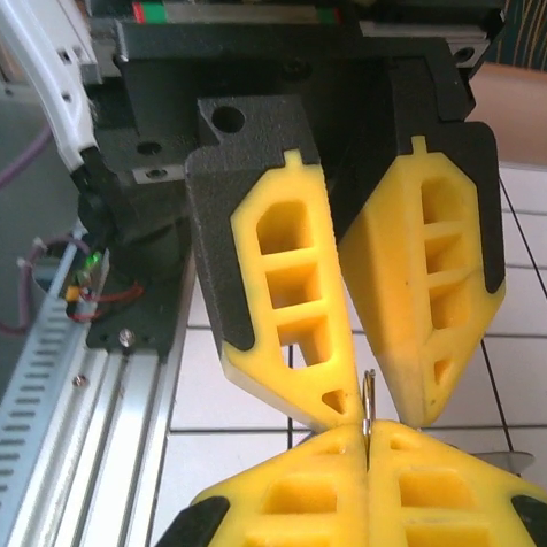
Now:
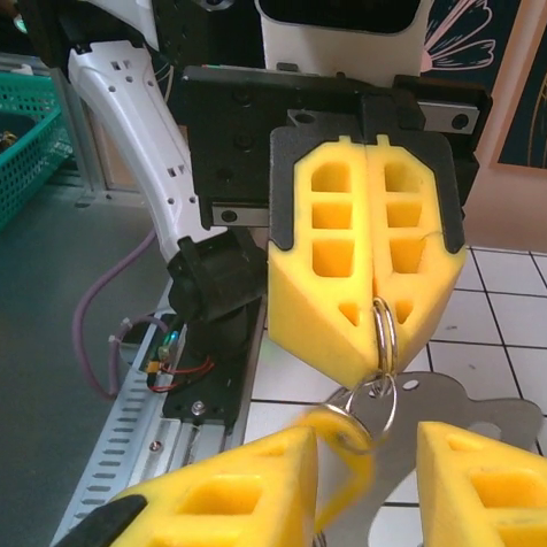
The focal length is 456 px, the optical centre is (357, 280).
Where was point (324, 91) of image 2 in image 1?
moved
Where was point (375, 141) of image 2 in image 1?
moved
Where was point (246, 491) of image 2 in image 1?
on the gripper
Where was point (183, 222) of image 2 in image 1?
[84, 125]
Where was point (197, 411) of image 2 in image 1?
[125, 341]
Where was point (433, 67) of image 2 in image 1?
out of view
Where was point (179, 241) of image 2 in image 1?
[82, 152]
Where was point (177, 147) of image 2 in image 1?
[63, 25]
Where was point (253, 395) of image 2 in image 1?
[189, 323]
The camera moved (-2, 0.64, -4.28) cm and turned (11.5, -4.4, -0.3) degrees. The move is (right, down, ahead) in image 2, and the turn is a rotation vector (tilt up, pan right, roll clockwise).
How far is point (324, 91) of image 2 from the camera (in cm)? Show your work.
Match in image 1: it moved, so can't triangulate
Depth ≈ 13.7 cm
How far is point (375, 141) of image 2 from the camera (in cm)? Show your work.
Match in image 1: it moved, so can't triangulate
Depth ≈ 12.8 cm
